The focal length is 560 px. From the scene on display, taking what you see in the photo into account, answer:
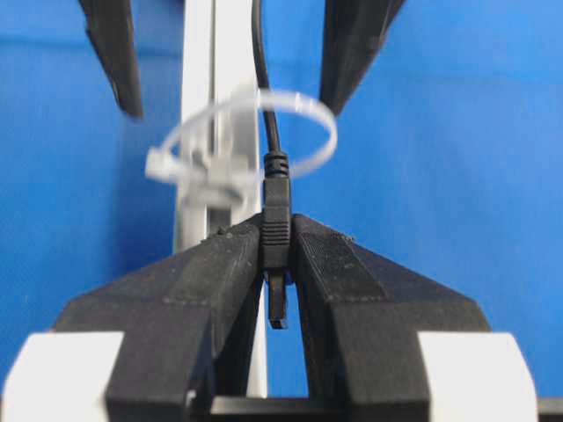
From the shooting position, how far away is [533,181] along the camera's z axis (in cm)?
24.8

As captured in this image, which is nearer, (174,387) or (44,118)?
(174,387)

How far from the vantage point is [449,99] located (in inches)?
10.37

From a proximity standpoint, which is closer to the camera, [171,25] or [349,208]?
[349,208]

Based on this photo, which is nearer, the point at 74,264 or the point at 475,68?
the point at 74,264

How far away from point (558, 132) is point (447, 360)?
238mm

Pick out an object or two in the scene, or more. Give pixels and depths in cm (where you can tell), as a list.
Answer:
- small dark plug (276, 229): 13.9 cm
- wire (262, 79)

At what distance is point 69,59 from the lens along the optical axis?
239mm

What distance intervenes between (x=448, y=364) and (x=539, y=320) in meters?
0.174

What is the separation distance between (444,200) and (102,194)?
13.8cm

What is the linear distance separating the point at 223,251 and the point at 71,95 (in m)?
0.153

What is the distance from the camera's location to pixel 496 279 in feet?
0.723

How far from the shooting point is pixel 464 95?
10.49 inches

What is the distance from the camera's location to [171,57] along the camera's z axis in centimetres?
24.8

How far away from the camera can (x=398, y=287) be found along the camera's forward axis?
8.2cm

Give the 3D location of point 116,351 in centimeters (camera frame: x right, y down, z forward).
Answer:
(-1.8, 1.7, 6.6)

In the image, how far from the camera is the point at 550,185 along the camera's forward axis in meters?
0.248

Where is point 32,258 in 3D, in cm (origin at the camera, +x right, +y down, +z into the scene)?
(-8.3, 1.8, 19.4)
